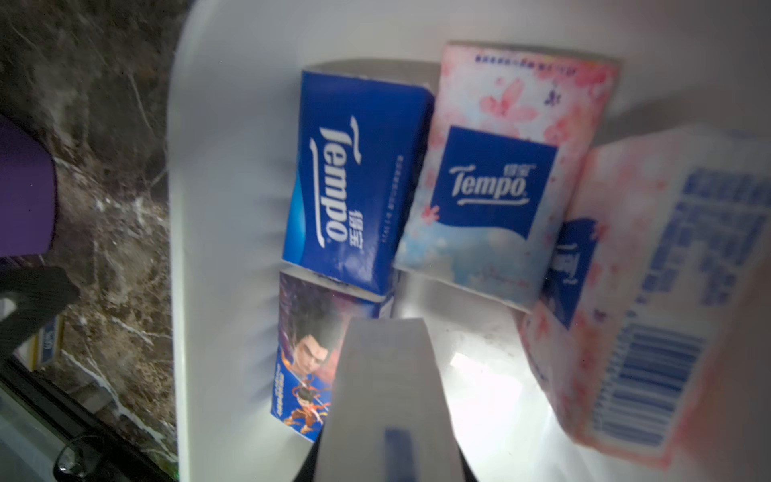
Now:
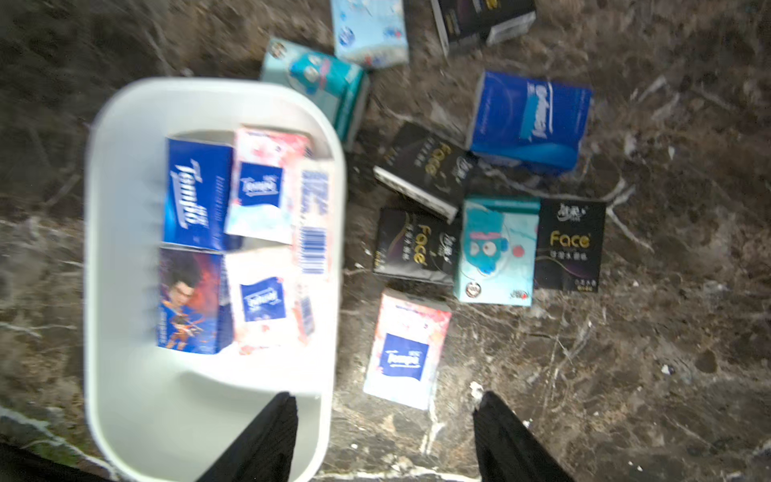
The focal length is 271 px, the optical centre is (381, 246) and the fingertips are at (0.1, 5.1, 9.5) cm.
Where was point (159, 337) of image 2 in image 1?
[275, 406]
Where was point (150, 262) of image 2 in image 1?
[268, 293]
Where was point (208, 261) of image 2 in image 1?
[355, 311]
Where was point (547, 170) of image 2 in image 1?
out of view
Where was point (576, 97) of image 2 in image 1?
out of view
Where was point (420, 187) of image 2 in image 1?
out of view
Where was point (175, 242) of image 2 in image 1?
[302, 264]
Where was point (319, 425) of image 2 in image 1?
out of view
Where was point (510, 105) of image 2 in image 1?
out of view
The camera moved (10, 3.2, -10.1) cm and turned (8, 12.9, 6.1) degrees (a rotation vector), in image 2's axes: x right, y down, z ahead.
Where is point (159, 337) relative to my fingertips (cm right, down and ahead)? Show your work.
In image 1: (275, 406)
Lens distortion: small
Without the rotation = (275, 406) rotated by (-8, -12.9, -6.1) degrees = (204, 505)
Parallax in y = 505 − 337 = 168 px
Pixels from centre = 505 − 246 = 259 px
Depth = (focal length × move down − pixels from centre × move ahead) / parallax = (271 × 3.2 − 259 × (-10.1)) / 168 = (867.2 − (-2615.9)) / 168 = 3483.1 / 168 = 20.7 cm
Right of the camera ≈ -17.0 cm
Down from the camera ≈ 6.5 cm
From the fingertips = (right, down, depth) − fingertips = (-17.0, 6.5, 20.7) − (0.1, 5.1, 9.5) = (-17.1, 1.4, 11.2) cm
Between the fingers? no
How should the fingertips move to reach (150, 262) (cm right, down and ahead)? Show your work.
In image 1: (268, 293)
Lens distortion: small
Without the rotation = (268, 293) rotated by (-8, -12.9, -6.1) degrees = (190, 360)
Parallax in y = 360 − 262 = 98 px
Pixels from centre = 360 − 246 = 114 px
Depth = (focal length × move down − pixels from centre × move ahead) / parallax = (271 × 3.2 − 114 × (-10.1)) / 98 = (867.2 − (-1151.4)) / 98 = 2018.6 / 98 = 20.6 cm
Right of the camera = (x − centre x) × depth / focal length = (150 − 381) × 20.6 / 271 = -17.6 cm
Down from the camera = (y − centre y) × depth / focal length = (262 − 246) × 20.6 / 271 = 1.2 cm
From the fingertips = (right, down, depth) − fingertips = (-17.6, 1.2, 20.6) − (0.1, 5.1, 9.5) = (-17.7, -3.9, 11.1) cm
Between the fingers? no
